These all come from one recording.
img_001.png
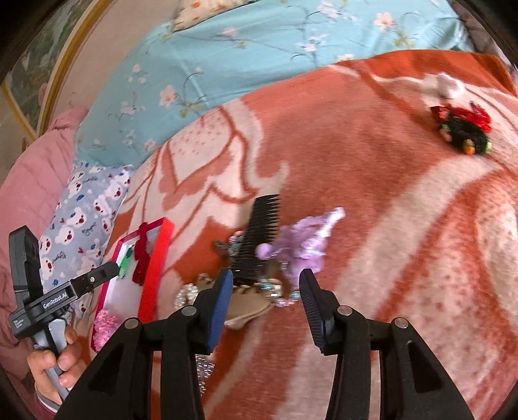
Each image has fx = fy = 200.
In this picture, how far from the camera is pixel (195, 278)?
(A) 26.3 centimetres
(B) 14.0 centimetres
A
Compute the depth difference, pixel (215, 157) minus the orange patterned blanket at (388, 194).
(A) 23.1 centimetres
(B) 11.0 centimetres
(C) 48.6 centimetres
A
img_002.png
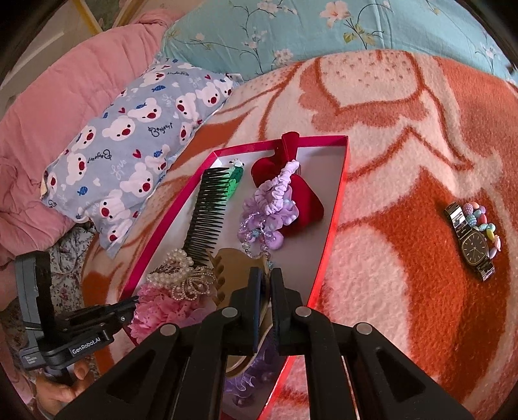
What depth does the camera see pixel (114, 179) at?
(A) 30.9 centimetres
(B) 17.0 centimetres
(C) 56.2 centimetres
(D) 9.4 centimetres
A
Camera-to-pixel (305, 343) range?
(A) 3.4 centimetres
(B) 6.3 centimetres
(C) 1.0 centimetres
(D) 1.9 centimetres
B
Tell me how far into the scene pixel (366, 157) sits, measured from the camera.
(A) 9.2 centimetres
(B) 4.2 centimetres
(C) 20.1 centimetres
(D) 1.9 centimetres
C
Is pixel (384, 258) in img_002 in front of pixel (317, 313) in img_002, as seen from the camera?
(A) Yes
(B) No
B
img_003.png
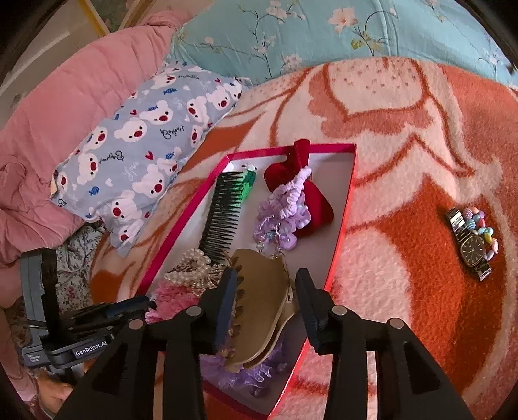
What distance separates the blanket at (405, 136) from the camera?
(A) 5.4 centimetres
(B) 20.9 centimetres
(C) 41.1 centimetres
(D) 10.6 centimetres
B
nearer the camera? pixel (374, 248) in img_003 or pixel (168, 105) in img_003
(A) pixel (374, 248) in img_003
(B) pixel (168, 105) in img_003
A
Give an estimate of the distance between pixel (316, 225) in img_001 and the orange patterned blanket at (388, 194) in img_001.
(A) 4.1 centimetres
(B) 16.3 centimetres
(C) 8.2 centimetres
C
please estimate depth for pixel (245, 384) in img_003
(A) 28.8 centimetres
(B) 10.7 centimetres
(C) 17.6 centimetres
B
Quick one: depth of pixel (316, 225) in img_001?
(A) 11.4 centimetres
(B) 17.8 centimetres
B
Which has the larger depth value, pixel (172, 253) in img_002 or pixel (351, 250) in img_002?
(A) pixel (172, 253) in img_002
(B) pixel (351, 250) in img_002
A
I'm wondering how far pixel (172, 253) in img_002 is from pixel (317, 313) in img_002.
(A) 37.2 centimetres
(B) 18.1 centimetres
B
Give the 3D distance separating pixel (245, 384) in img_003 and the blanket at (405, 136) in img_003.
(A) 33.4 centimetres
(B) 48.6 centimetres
A
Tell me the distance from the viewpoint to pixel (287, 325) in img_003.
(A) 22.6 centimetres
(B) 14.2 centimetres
B
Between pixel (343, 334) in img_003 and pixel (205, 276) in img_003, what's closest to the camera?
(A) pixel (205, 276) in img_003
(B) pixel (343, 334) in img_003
B
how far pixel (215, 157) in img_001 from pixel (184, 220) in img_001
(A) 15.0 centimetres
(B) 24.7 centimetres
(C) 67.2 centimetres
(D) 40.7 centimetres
A
